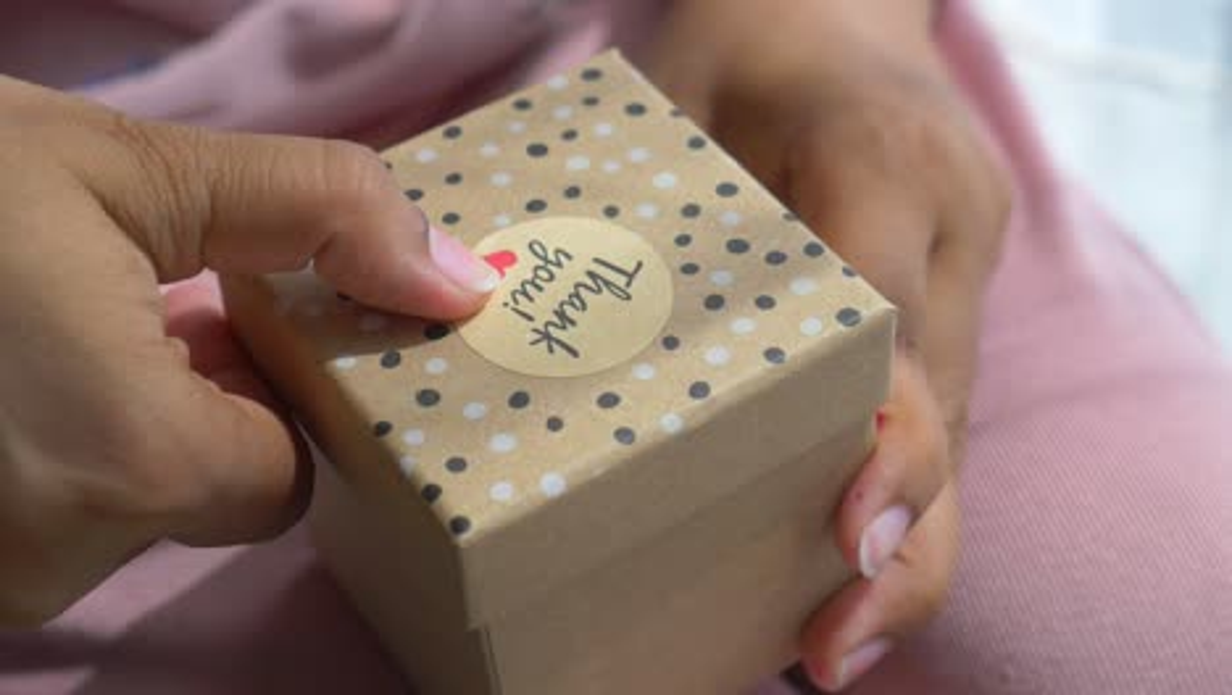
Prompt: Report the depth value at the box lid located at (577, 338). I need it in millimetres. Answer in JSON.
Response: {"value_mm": 369}

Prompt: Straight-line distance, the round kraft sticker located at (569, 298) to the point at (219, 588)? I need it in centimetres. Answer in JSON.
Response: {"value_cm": 9.0}

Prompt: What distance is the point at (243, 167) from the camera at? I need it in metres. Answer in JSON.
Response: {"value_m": 0.366}

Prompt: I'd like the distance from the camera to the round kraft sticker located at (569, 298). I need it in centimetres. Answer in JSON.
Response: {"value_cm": 37.8}

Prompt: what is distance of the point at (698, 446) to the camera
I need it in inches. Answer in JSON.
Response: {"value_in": 14.2}

